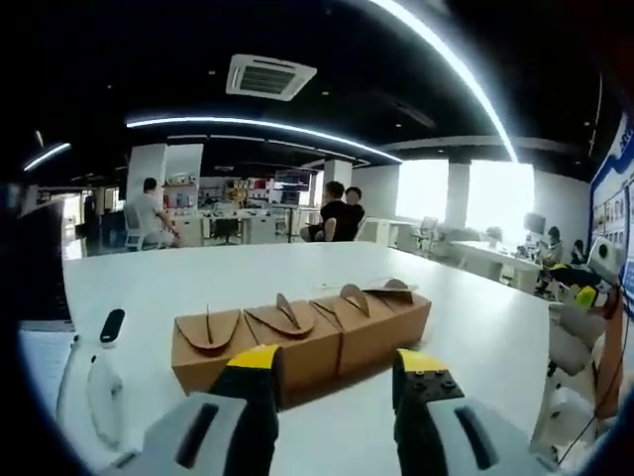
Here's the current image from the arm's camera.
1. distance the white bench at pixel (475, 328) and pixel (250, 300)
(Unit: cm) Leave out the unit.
52.6
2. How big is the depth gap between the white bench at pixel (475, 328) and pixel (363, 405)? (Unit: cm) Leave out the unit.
16.8
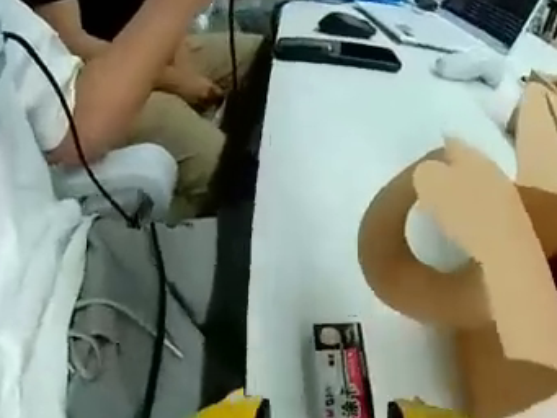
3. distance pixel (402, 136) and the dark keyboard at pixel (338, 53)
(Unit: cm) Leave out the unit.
19.3
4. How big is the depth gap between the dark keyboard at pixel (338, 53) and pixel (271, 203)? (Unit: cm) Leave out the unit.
19.3
